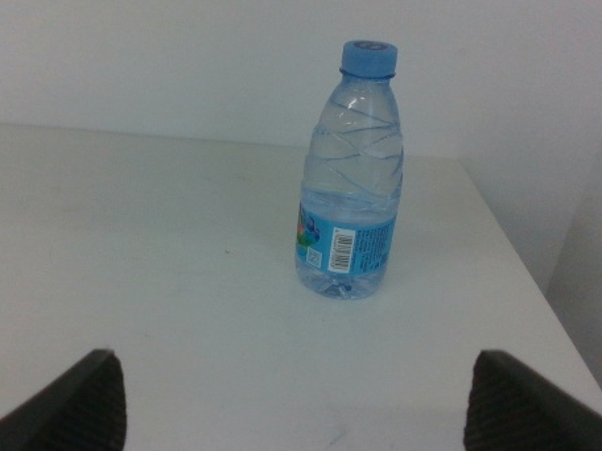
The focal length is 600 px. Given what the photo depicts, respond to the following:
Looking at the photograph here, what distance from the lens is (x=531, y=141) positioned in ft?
2.150

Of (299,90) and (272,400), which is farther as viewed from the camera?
(299,90)

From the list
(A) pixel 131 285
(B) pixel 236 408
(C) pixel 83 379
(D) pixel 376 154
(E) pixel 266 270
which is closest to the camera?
(C) pixel 83 379

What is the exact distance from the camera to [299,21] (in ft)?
1.916

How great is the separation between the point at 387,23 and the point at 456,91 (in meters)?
0.103

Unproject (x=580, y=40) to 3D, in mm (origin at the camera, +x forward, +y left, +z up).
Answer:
(601, -271, 181)

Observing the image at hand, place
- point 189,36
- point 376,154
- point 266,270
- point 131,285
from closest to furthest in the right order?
point 376,154 < point 131,285 < point 266,270 < point 189,36

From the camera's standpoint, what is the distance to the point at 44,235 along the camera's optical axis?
0.441m

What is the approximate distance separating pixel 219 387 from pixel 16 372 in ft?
0.370

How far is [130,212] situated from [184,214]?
44 millimetres

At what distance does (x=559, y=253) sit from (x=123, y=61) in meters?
0.542

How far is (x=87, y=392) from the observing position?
9.6 cm

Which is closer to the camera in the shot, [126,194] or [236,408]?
[236,408]

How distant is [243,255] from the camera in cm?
45.0

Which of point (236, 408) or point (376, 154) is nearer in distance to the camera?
point (236, 408)

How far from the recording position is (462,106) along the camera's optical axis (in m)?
0.633

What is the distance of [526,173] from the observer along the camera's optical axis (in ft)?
2.213

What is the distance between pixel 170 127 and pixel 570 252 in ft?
1.550

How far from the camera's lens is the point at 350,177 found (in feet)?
1.229

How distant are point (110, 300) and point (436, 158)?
39.9 centimetres

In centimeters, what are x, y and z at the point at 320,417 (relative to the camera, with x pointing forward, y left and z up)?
(32.5, -1.0, -10.4)

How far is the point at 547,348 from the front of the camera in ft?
1.306

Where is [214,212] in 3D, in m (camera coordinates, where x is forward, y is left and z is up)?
(0.501, 0.073, 0.011)
